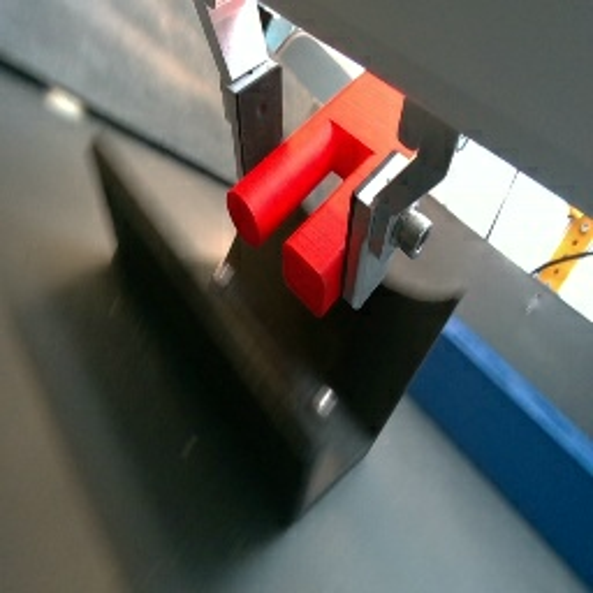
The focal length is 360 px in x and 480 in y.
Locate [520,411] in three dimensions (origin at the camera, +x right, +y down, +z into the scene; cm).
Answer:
(16.4, 6.2, 25.6)

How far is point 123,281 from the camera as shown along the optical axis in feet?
0.512

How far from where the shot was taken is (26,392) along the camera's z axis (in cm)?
9.3

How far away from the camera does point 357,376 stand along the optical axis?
0.180 metres

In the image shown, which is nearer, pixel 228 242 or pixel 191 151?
pixel 228 242

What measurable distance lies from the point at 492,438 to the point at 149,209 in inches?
10.35

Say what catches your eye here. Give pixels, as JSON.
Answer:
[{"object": "dark fixture wall", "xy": [255, 348]}]

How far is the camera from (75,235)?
0.158 metres

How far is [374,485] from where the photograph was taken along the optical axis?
0.165 meters

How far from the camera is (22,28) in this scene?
250 mm

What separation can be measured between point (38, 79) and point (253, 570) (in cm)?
29.4

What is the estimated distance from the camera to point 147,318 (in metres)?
0.147

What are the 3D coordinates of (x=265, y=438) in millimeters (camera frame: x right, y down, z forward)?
(-7, 30, 102)

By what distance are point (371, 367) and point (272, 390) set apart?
0.320 feet

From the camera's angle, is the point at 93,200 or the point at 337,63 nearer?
the point at 93,200

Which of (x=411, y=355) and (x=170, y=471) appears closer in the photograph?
(x=170, y=471)

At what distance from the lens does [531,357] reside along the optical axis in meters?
0.502
